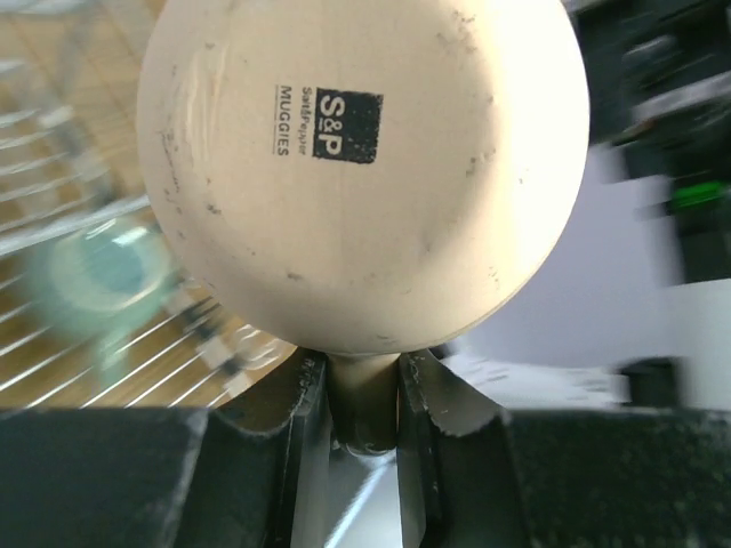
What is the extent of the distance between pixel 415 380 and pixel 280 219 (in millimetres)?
43

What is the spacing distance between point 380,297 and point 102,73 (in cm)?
60.6

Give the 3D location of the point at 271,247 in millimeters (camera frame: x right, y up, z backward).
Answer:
(-17, 5, -81)

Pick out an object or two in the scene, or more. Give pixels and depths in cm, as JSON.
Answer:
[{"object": "wooden counter", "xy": [46, 69], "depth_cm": 48.7}, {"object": "teal cup", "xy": [97, 274], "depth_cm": 33.2}, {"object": "dish rack", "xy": [126, 371], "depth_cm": 42.8}, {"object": "green light", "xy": [697, 196], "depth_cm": 29.4}, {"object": "beige mug", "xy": [366, 171], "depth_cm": 7.8}]

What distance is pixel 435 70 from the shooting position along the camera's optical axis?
76mm

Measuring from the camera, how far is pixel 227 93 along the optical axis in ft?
0.246

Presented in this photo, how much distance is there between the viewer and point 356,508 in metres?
0.563

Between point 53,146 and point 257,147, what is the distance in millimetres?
501

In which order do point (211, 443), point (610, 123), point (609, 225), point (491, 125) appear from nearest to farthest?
point (211, 443), point (491, 125), point (610, 123), point (609, 225)

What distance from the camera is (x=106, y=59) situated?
1.793 ft

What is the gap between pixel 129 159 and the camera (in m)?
0.514

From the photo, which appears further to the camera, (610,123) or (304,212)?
(610,123)

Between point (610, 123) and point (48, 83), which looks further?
point (48, 83)

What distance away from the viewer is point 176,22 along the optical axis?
77mm

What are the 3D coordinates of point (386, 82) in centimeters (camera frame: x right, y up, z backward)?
(0.4, 3.3, -7.6)

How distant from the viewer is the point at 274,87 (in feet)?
0.246

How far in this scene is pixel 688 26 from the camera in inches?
7.35

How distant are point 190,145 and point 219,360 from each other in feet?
1.455
